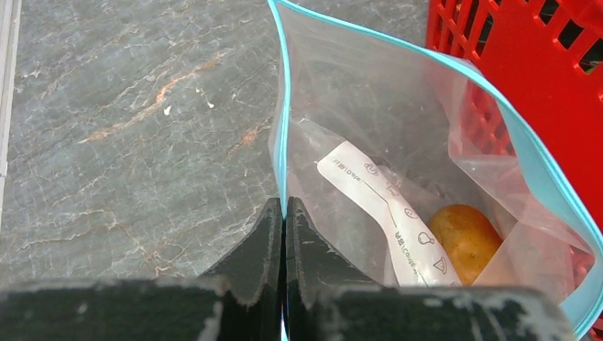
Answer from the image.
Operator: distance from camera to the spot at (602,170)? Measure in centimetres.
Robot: Roughly 18.9 centimetres from the viewpoint.
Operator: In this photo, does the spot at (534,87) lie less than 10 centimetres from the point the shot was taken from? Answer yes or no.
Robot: No
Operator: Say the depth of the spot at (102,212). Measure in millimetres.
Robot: I'd estimate 386 millimetres.
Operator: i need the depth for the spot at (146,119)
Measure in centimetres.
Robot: Roughly 41.2 centimetres from the viewpoint.
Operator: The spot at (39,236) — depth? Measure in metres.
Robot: Roughly 0.385 metres.
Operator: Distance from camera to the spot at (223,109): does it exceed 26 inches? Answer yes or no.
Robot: No
